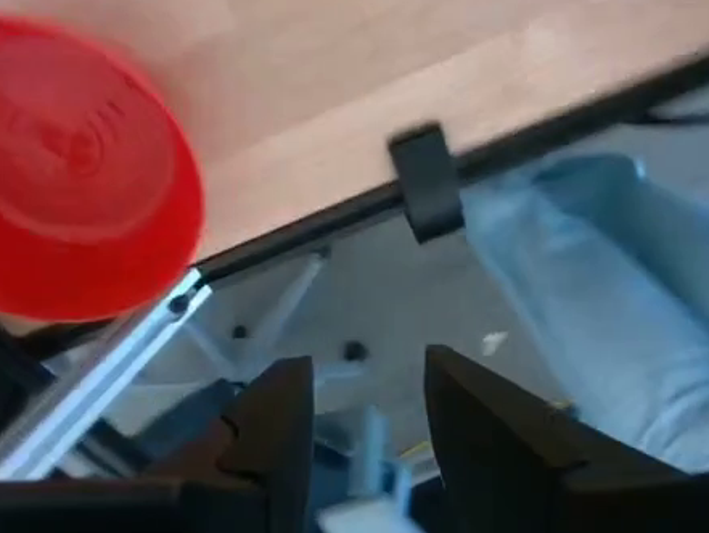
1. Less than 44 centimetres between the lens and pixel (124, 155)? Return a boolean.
true
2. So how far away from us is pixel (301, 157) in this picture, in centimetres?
I'd estimate 24.1 centimetres.
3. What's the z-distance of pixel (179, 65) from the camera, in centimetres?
The camera is 20.8 centimetres from pixel (179, 65).
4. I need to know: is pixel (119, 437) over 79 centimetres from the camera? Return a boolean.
false
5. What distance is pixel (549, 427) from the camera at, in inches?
Roughly 2.8 inches from the viewpoint.
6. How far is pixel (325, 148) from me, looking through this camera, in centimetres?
The camera is 24.0 centimetres from pixel (325, 148).
